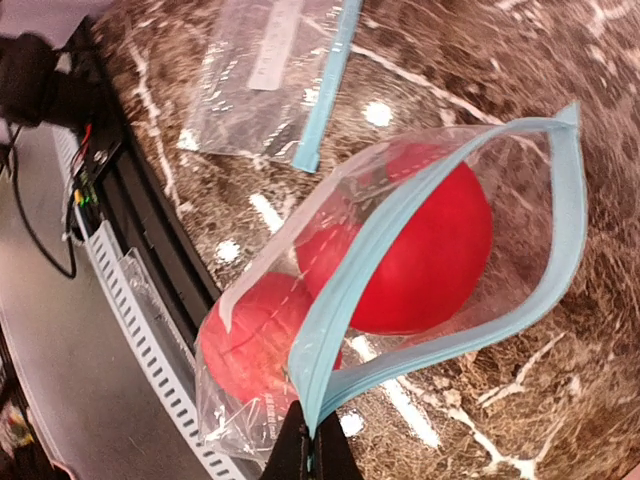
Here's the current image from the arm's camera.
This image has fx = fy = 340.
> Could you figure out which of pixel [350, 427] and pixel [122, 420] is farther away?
Pixel [122, 420].
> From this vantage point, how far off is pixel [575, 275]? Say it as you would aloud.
Seven inches.
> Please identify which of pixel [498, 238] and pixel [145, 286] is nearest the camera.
Pixel [498, 238].
